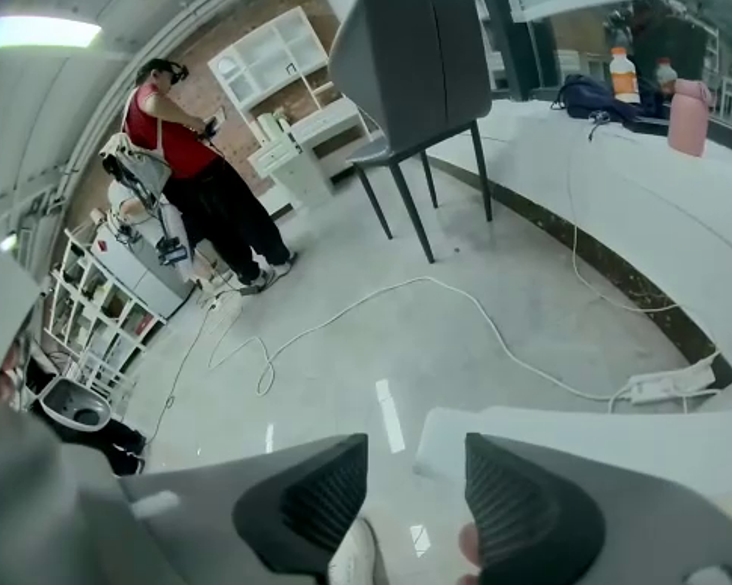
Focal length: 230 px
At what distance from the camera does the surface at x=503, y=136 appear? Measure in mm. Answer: 666mm or so.
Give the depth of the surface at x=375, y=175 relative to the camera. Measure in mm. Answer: Close to 2274mm.
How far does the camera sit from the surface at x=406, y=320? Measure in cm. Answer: Maybe 71.2cm.
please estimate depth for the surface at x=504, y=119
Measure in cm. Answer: Looks like 61.2cm.
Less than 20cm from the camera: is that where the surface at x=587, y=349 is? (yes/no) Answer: No
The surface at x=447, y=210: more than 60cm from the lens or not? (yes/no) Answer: Yes
